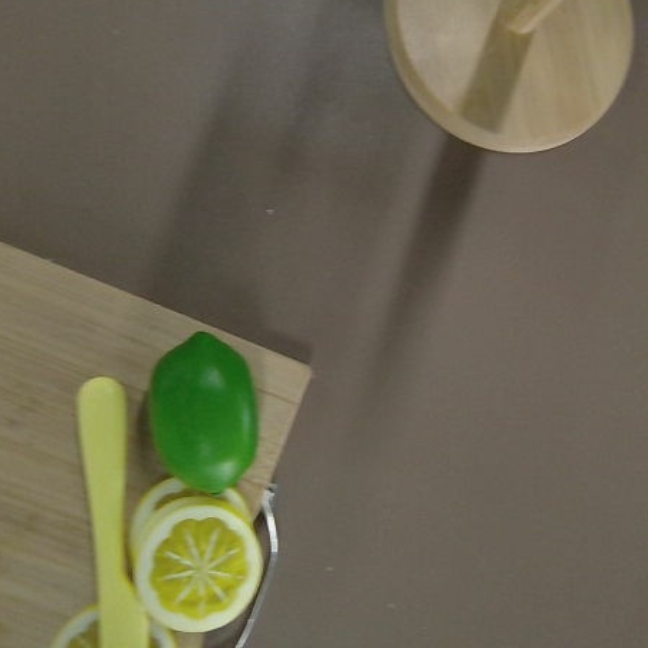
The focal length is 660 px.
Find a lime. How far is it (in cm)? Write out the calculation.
Position in the image: (204, 413)
Edge pixels: (203, 332), (203, 490)
Size in pixels = 490 - 332 = 158 px
Physical size ≈ 7.1 cm
Distance = focal length × physical size / size in pixels = 660 × 7.1 / 158 = 29.7 cm
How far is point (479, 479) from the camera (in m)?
0.371
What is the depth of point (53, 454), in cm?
32.1
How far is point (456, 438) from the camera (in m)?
0.371
